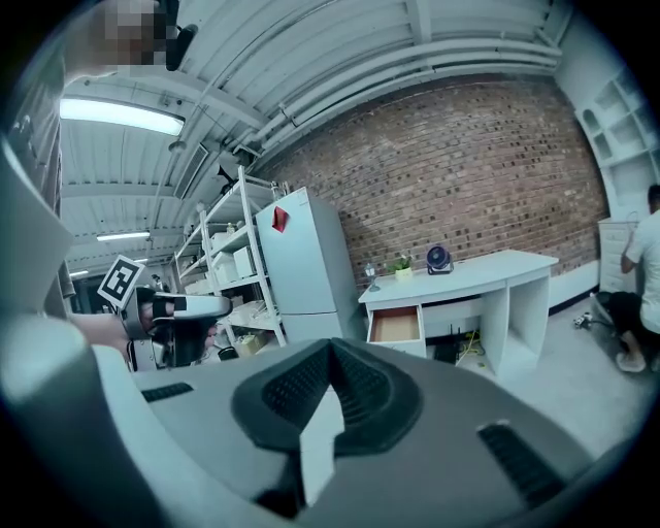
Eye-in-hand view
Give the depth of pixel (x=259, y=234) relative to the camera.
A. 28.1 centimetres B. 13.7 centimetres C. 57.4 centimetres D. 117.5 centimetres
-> D. 117.5 centimetres
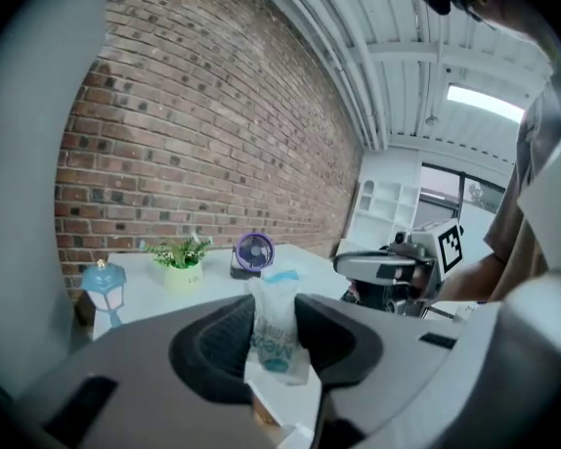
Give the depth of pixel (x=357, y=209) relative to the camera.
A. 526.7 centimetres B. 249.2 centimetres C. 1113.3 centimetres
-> B. 249.2 centimetres
